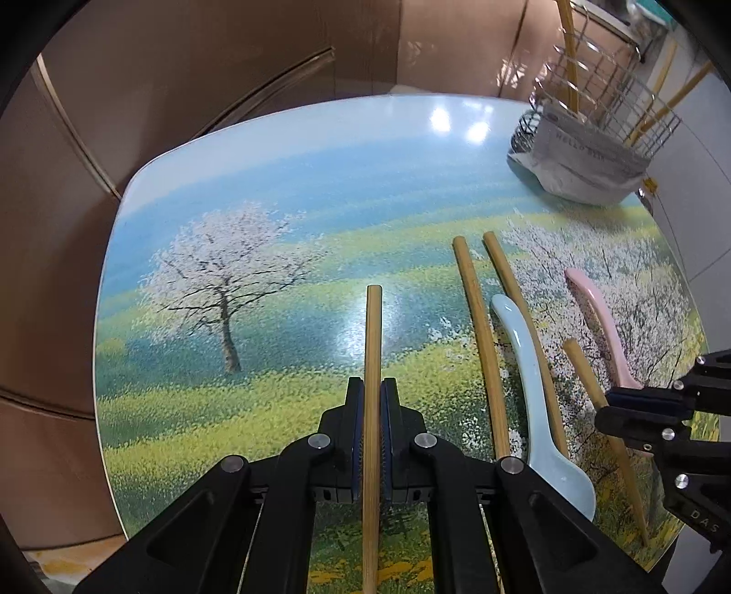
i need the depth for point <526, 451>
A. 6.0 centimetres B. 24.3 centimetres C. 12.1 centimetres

C.

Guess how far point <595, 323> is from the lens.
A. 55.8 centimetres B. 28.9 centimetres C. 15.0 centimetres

C.

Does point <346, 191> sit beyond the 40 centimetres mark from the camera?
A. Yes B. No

B.

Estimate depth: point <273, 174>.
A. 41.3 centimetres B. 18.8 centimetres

B.

